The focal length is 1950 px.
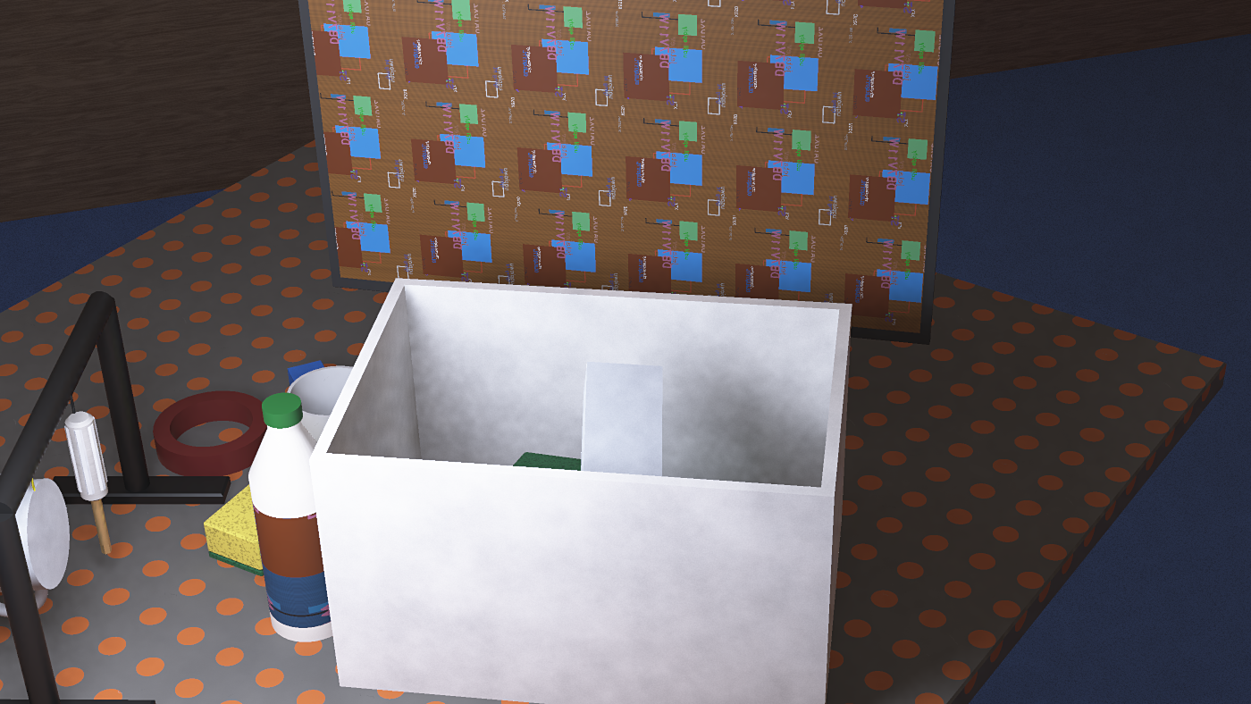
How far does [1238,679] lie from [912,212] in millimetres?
1443

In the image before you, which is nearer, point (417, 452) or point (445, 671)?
point (445, 671)

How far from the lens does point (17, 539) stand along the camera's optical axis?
140.5 cm

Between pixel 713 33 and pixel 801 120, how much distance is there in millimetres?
103

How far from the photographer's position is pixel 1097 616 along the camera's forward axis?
2902mm

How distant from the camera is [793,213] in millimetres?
1649

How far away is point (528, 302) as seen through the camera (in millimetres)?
1612

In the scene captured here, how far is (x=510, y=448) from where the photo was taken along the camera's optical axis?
5.568 ft

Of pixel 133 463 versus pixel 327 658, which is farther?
pixel 133 463

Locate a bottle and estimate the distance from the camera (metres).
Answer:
[289, 523], 1.513 metres

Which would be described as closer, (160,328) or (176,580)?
(176,580)

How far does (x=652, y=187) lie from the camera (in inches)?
65.54

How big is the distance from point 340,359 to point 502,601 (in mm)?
538

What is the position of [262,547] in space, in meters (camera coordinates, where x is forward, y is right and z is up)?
(1.543, -0.288, -0.155)

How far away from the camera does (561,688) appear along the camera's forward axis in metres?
1.500

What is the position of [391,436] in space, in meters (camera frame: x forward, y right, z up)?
(1.609, -0.193, -0.070)

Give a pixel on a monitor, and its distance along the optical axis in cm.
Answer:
[638,146], 164.7 cm

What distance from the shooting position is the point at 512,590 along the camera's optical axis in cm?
145.4

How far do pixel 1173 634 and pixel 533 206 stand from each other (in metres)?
1.558
